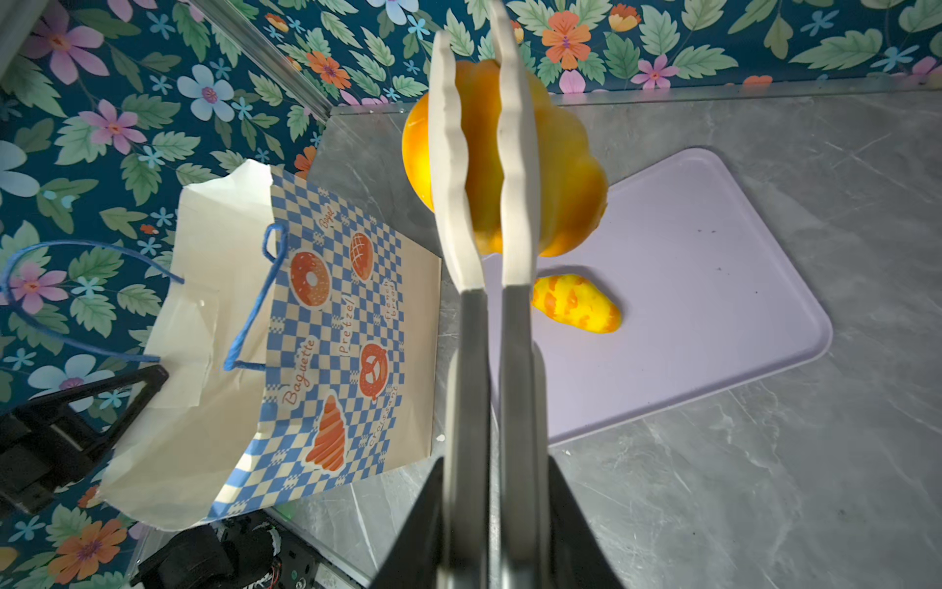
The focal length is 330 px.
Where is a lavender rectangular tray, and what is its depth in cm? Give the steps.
Location: (727, 320)
Opposite edges: (624, 179), (695, 398)
Size in pixels = √((695 − 624)² + (398 − 179)²) = 230 px
Actual size ≈ 27.4 cm
Depth = focal length × actual size / size in pixels = 330 × 27.4 / 230 = 39.3 cm
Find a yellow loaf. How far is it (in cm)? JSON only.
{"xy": [574, 303], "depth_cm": 40.6}
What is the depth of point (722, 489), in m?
0.34
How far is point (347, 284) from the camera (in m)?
0.33
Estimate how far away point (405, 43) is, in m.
0.56
